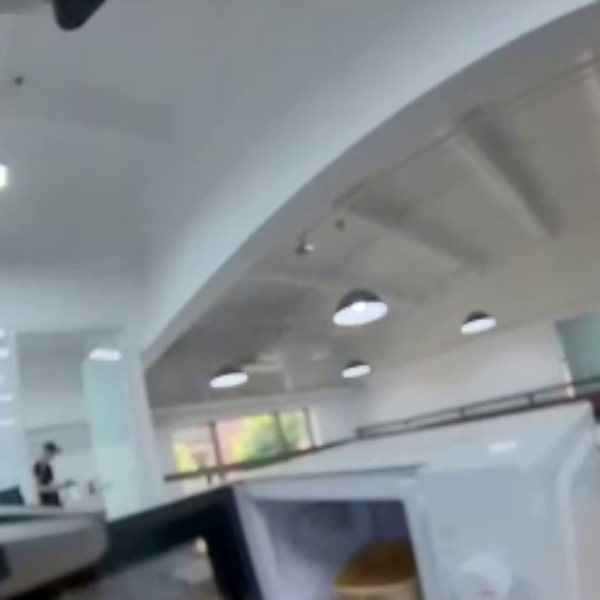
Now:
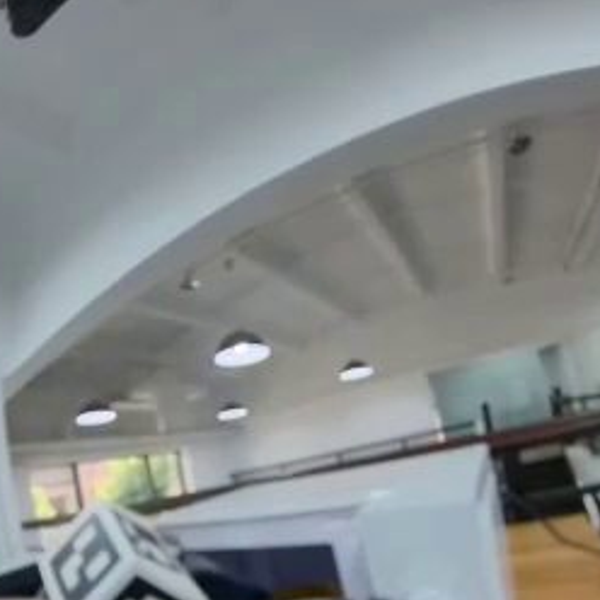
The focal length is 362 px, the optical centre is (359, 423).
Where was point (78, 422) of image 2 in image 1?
[213, 385]
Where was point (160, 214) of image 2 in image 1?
[264, 185]
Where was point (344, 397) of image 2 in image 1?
[468, 351]
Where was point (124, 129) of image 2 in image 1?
[217, 109]
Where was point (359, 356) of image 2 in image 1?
[481, 308]
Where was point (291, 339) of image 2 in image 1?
[410, 294]
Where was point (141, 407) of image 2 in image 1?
[270, 369]
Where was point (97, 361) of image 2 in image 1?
[226, 329]
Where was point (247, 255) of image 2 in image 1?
[358, 212]
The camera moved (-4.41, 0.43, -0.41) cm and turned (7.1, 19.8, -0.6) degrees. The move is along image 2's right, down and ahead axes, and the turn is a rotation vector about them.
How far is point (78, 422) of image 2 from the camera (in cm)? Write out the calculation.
Match in image 1: (213, 385)
Lens distortion: too large to triangulate
Depth ≈ 456.0 cm
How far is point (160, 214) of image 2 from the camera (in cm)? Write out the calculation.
Match in image 1: (264, 185)
Lens distortion: too large to triangulate
Depth ≈ 153.7 cm
